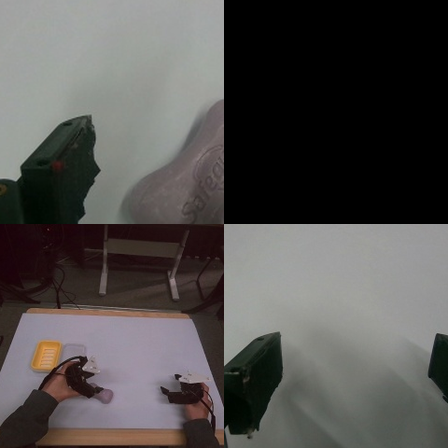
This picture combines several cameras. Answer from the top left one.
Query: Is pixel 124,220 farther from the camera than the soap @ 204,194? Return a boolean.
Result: True
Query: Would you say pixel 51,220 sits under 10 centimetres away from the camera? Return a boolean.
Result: True
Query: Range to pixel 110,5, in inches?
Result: 8.7 inches
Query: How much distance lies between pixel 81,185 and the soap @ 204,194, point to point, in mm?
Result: 65 millimetres
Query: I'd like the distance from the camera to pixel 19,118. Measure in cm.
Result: 19.8 centimetres
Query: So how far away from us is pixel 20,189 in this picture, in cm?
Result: 7.3 centimetres
